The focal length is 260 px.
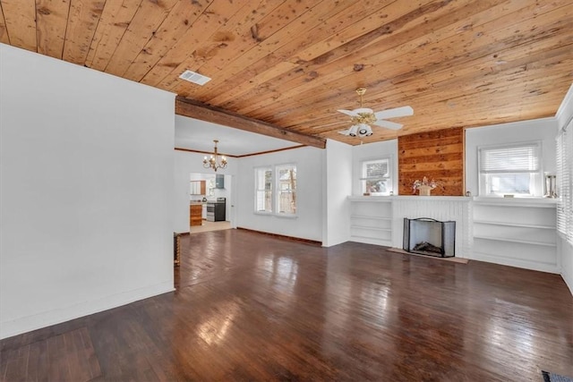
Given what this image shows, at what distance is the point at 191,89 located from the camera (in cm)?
342

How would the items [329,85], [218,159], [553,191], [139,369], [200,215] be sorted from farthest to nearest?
[200,215] → [218,159] → [553,191] → [329,85] → [139,369]

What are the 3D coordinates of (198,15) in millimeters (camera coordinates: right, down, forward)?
(-669, -1332, 1988)

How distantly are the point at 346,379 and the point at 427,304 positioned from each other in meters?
1.82

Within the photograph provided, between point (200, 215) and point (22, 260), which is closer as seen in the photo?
point (22, 260)

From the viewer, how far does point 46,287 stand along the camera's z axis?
2566 millimetres

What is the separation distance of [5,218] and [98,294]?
3.71 ft

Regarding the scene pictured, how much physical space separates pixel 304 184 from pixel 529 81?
483 centimetres

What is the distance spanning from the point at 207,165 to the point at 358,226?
499 cm

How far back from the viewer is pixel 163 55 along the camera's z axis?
258cm

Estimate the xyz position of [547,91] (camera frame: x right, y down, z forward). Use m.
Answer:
(3.43, -1.30, 3.44)

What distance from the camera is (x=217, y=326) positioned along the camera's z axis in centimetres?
263

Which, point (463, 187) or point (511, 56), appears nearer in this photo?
point (511, 56)

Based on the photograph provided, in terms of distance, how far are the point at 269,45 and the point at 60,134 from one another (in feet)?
7.53

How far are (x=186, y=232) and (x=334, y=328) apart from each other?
6.40m

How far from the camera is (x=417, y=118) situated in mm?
4680

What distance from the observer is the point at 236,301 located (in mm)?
3230

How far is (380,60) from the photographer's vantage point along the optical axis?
8.57 feet

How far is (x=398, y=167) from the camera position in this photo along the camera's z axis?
6328 millimetres

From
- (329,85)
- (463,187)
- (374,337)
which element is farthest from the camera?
(463,187)

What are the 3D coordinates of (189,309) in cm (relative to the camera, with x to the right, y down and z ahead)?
(-110, 135, 297)

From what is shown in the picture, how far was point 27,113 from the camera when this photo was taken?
2498mm
